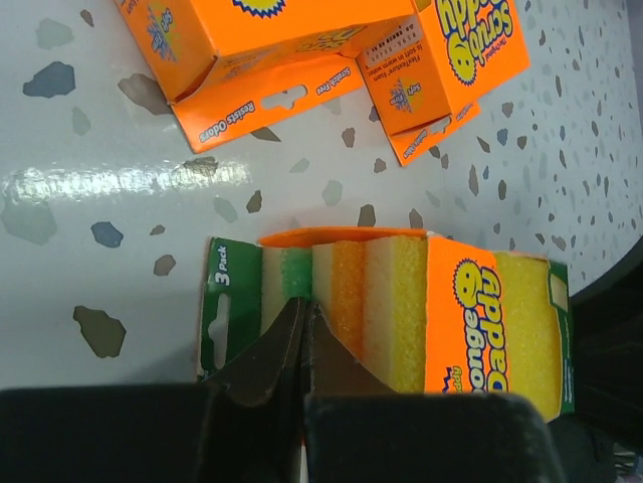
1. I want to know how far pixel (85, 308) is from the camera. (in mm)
about 121 millimeters
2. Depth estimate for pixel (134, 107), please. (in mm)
about 133 millimeters
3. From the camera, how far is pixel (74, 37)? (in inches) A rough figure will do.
about 5 inches
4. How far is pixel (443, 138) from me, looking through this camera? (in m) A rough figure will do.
about 0.25 meters
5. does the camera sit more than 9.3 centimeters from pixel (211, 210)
yes
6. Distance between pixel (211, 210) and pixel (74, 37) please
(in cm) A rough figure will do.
about 7 centimeters
